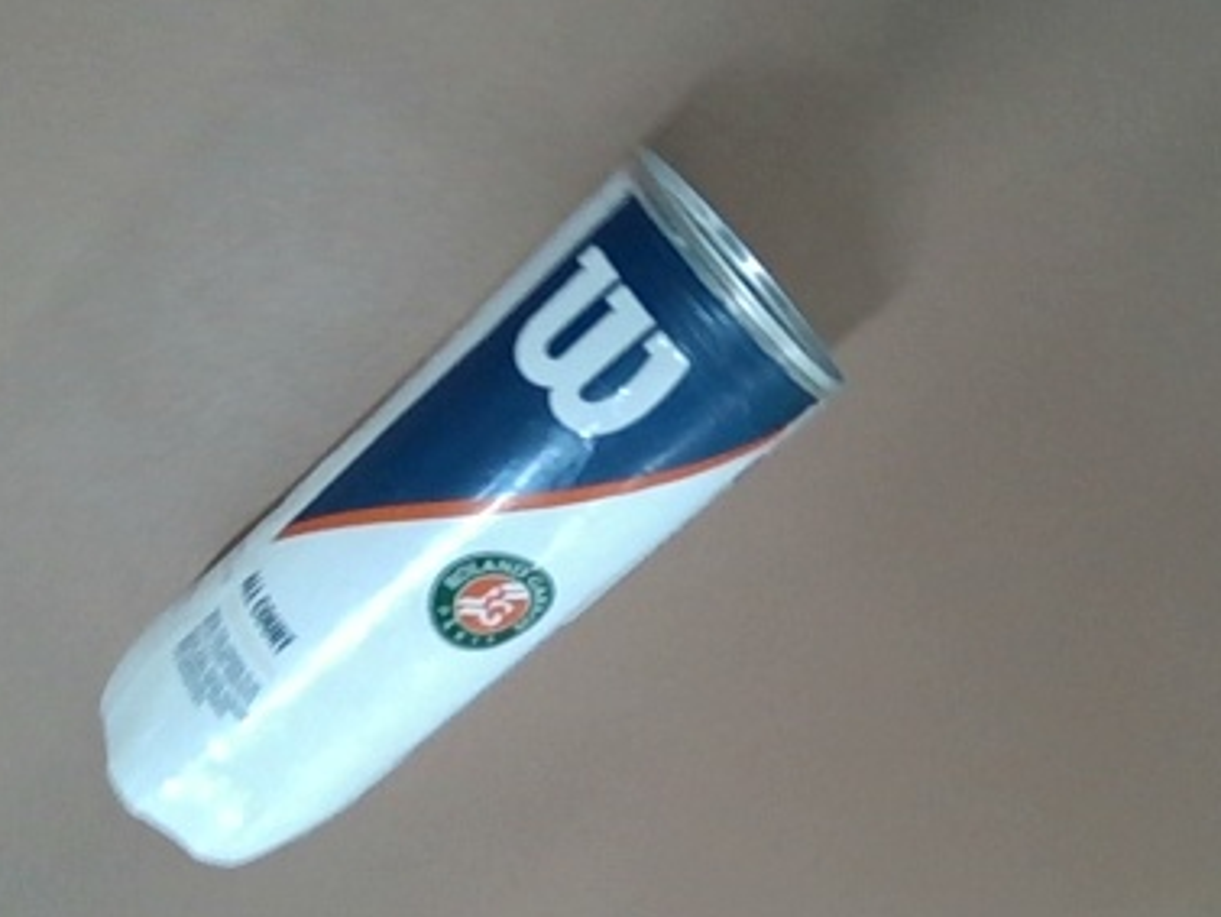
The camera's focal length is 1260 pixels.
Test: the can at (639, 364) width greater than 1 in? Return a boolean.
true
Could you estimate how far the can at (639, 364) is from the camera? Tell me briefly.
The estimated depth of the can at (639, 364) from the camera is 10.7 in.
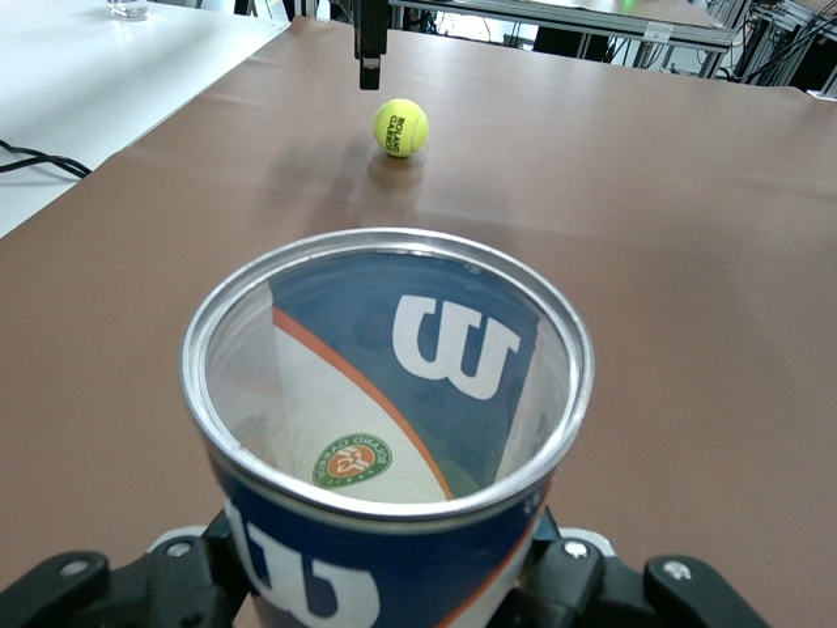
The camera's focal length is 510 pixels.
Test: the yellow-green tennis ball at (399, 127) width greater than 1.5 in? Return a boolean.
true
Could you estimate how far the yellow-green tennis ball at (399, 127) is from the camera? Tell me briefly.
The estimated depth of the yellow-green tennis ball at (399, 127) from the camera is 24.0 in.
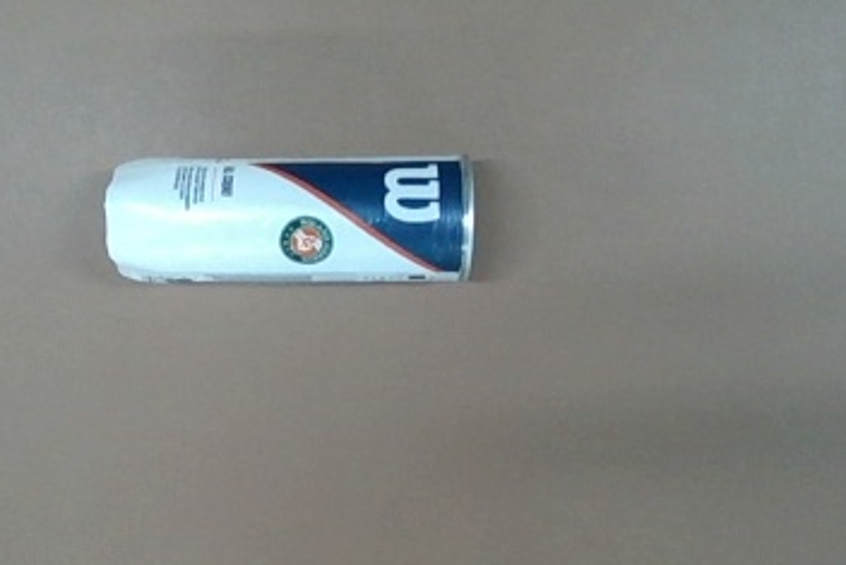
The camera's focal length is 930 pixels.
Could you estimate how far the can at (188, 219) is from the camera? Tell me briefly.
The estimated depth of the can at (188, 219) from the camera is 20.9 in.
